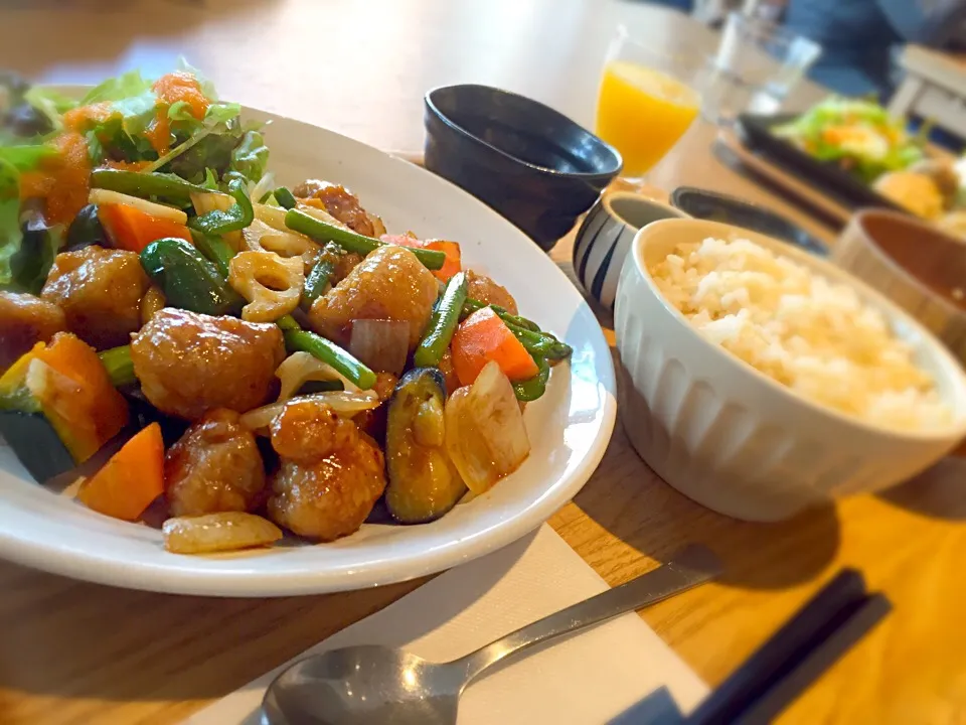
Q1. Is the black lacquer bowl @ [517, 157] less than 24cm from the camera? Format: JSON
A1. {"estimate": false}

Q2. Is the green bean @ [351, 238] less than 30cm from the camera? Format: JSON
A2. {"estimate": false}

Q3. Is the clear drinking glass @ [647, 99] less than 30cm from the camera? Format: JSON
A3. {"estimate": false}

